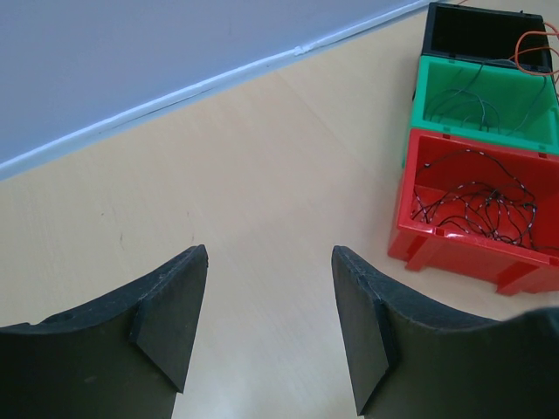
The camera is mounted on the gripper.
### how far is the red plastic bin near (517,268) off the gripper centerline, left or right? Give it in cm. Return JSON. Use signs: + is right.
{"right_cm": 21.0}

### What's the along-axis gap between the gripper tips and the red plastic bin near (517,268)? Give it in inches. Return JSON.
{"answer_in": 2.6}

